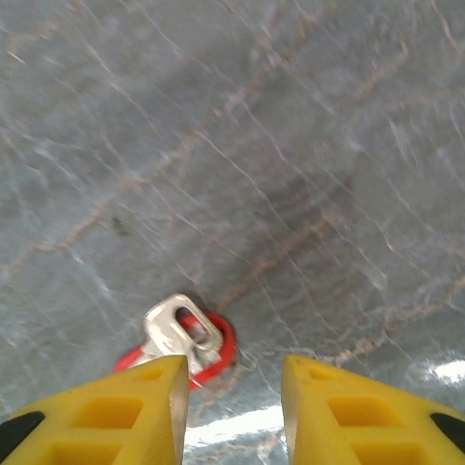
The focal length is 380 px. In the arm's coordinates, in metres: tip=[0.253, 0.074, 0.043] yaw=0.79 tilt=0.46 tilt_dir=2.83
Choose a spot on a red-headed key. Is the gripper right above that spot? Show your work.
Red-headed key: pixel (184, 337)
Where the gripper would land: (257, 332)
Offset right in the picture ≈ -0.024 m
Offset up in the picture ≈ -0.001 m
Picture right, in the arm's axes = (cos(yaw), sin(yaw)) = (cos(0.79), sin(0.79)) = (0.704, 0.710)
Picture up, in the arm's axes = (-sin(yaw), cos(yaw)) = (-0.710, 0.704)
Move = offset right × picture right + offset up × picture up = -0.024 × (0.704, 0.710) + (-0.001) × (-0.710, 0.704) = (-0.016, -0.018) m
New position = tip + move = (0.253, 0.074) + (-0.016, -0.018) = (0.237, 0.056) m
Distance to move = √((-0.016)² + (-0.018)²) = 0.024 m
Lined up (within 0.02 m)? 0.024 ≥ 0.02, so no
